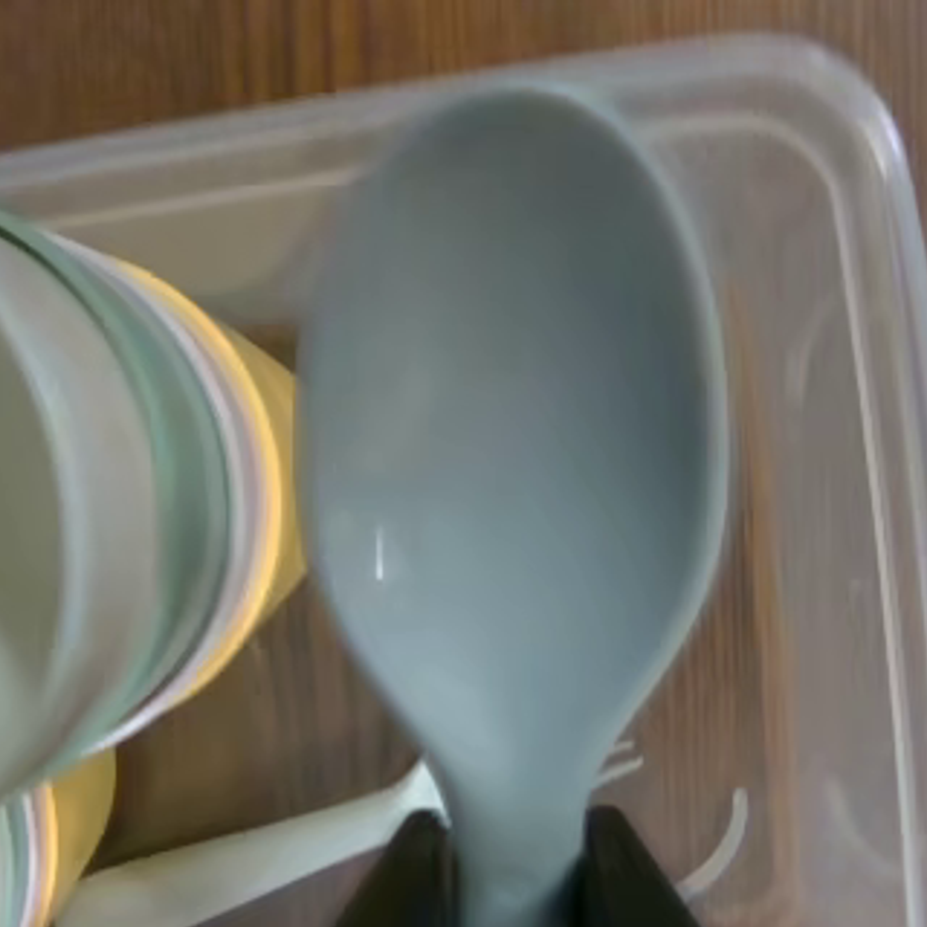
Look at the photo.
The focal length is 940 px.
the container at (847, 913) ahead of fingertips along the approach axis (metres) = 0.092
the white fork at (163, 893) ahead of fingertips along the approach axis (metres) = 0.110
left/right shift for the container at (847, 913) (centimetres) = 7.9 right
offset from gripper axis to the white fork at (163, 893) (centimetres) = 9.6 left; 12.7 down
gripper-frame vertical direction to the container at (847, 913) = down
